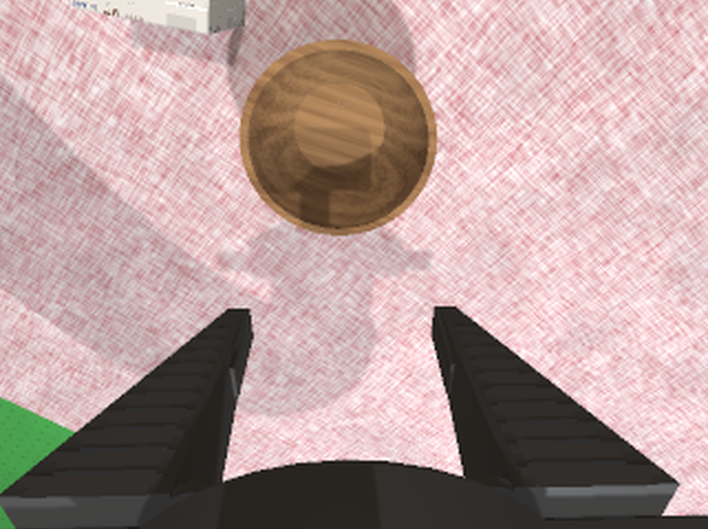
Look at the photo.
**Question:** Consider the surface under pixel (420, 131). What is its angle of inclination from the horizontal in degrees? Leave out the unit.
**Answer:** 65

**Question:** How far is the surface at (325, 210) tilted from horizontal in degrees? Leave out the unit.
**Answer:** 65

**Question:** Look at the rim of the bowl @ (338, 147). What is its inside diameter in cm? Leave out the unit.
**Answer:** 10

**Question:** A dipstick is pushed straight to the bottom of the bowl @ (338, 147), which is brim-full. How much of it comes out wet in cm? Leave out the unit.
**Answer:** 4

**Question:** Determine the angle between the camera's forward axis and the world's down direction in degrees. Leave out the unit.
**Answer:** 30

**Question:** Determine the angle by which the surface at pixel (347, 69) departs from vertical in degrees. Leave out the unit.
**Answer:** 33

